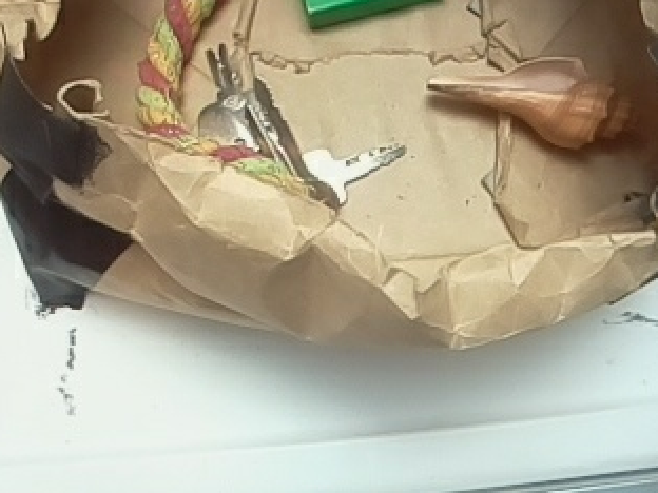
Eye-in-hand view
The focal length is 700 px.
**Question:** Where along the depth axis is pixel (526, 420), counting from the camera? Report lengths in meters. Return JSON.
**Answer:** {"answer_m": 0.290}

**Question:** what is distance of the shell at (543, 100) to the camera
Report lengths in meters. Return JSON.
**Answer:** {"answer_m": 0.297}

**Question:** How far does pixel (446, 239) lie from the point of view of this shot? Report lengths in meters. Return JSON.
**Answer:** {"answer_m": 0.308}

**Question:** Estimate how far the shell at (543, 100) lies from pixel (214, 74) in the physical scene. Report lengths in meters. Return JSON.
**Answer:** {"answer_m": 0.142}

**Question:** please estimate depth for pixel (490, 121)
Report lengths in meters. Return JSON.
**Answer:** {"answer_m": 0.315}

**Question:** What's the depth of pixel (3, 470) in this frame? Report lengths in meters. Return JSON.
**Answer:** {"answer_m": 0.280}

